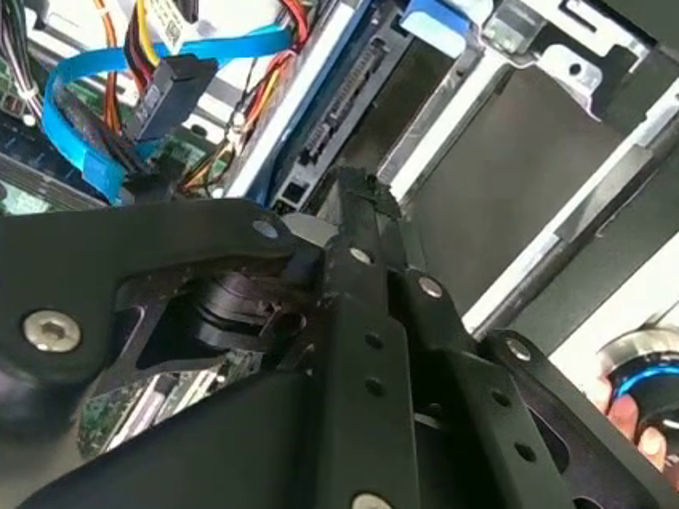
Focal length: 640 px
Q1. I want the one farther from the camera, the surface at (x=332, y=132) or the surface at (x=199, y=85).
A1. the surface at (x=332, y=132)

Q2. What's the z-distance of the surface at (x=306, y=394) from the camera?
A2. 8.3 centimeters

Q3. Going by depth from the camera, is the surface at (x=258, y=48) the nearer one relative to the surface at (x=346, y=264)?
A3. no

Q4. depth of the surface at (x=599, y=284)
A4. 17.9 centimeters

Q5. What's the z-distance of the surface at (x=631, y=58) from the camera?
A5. 15.3 centimeters

